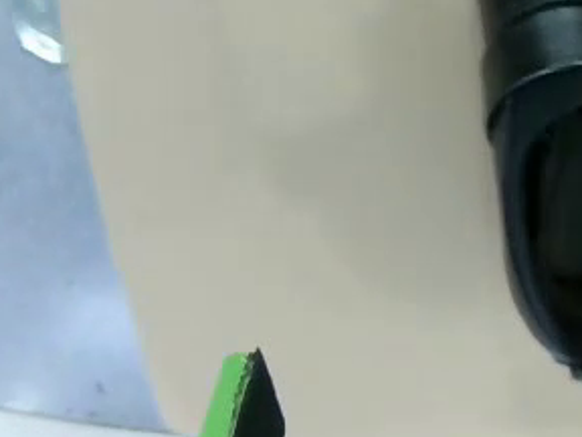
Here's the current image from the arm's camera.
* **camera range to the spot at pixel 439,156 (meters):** 0.319
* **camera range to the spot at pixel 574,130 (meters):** 0.271
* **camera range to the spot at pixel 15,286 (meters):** 1.673
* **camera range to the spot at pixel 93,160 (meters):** 0.370
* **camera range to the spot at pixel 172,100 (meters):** 0.343
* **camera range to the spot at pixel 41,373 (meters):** 1.778
